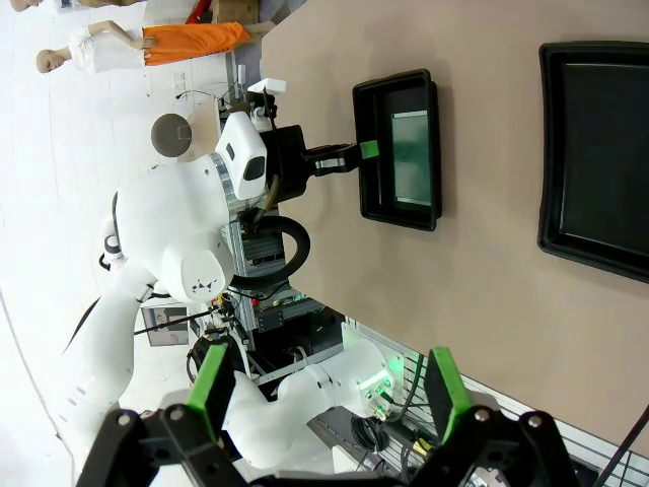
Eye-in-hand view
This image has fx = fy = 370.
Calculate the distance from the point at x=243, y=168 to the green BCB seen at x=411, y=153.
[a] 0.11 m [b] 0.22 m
[b]
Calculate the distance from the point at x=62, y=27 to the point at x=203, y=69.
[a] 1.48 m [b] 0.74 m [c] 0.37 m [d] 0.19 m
[a]
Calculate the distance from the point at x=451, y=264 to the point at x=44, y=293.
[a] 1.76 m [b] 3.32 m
[b]
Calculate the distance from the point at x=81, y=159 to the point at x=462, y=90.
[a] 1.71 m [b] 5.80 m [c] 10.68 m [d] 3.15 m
[d]
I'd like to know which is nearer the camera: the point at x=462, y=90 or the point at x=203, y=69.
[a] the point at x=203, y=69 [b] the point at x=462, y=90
[b]
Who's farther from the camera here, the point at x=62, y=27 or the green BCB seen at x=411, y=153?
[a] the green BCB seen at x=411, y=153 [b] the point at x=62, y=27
[b]
